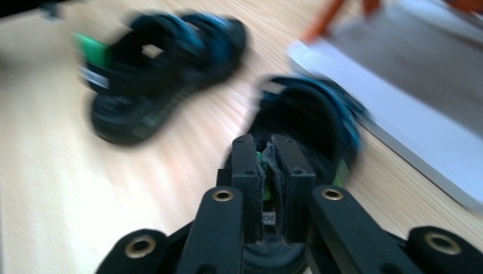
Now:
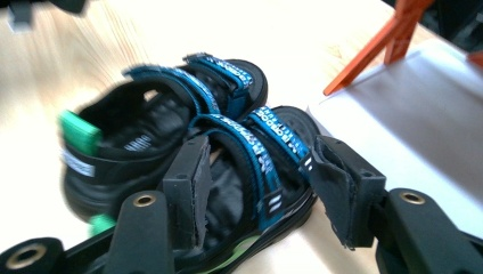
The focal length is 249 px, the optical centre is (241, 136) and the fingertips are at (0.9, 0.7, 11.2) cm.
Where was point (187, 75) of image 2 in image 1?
[178, 19]
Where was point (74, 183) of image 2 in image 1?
[98, 106]
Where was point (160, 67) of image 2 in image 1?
[156, 14]
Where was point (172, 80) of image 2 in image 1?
[166, 22]
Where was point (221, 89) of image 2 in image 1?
[208, 36]
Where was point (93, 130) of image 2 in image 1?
[105, 46]
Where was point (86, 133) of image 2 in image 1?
[99, 48]
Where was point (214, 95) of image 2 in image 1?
[203, 40]
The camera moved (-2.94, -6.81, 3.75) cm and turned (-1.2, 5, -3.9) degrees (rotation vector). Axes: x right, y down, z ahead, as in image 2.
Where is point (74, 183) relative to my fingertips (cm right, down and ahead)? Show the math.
In image 1: (98, 106)
Lens distortion: small
Corrected for the turn = (98, 106) rotated by (1.2, -5, 3.9) degrees = (70, 88)
Shift in y = 88 - 183 = -95 px
Pixels from centre = 88 - 136 = -48 px
Depth = (focal length * move down - pixels from centre * move ahead) / shift = (249 * (-6.81) - (-48) * 3.75) / (-95) = (-1695.69 - (-180)) / (-95) = -1515.69 / (-95) = 16.0 cm
Right of the camera = (x - centre x) * depth / focal length = (74 - 241) * 16.0 / 249 = -10.7 cm
Down from the camera = (y - centre y) * depth / focal length = (183 - 136) * 16.0 / 249 = 3.0 cm
Offset = (right, down, depth) - fingertips = (-10.7, 3.0, 16.0) - (0.9, 0.7, 11.2) = (-11.6, 2.3, 4.8) cm
Is that point where the fingertips would close? no
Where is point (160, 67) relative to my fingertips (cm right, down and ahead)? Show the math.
In image 1: (156, 14)
Lens distortion: small
Corrected for the turn = (156, 14) rotated by (1.2, -5, 3.9) degrees = (139, -3)
Shift in y = -3 - 67 = -70 px
Pixels from centre = -3 - 136 = -139 px
Depth = (focal length * move down - pixels from centre * move ahead) / shift = (249 * (-6.81) - (-139) * 3.75) / (-70) = (-1695.69 - (-521.25)) / (-70) = -1174.44 / (-70) = 16.8 cm
Right of the camera = (x - centre x) * depth / focal length = (160 - 241) * 16.8 / 249 = -5.5 cm
Down from the camera = (y - centre y) * depth / focal length = (67 - 136) * 16.8 / 249 = -4.7 cm
Offset = (right, down, depth) - fingertips = (-5.5, -4.7, 16.8) - (0.9, 0.7, 11.2) = (-6.4, -5.4, 5.6) cm
Is that point where the fingertips would close? no
